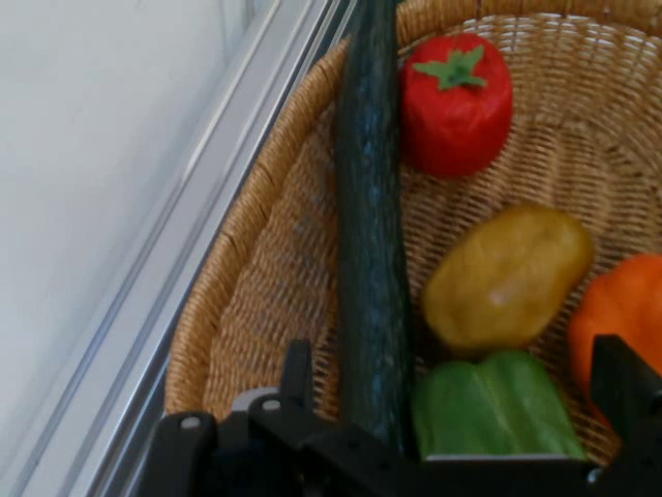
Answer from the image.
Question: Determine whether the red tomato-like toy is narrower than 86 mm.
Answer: Yep

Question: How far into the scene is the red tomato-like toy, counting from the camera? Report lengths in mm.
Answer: 334

